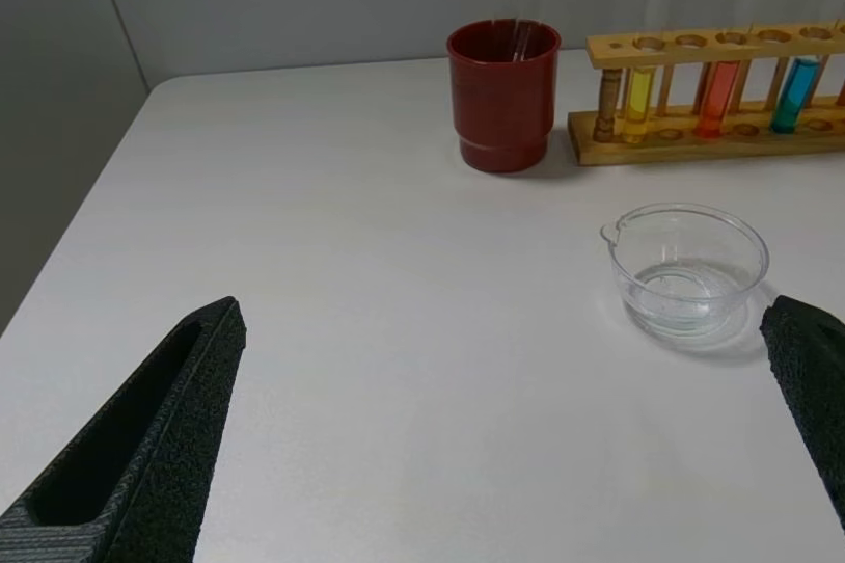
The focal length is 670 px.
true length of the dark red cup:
4.6 inches.
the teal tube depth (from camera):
19.4 inches.
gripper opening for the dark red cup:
2.9 inches.
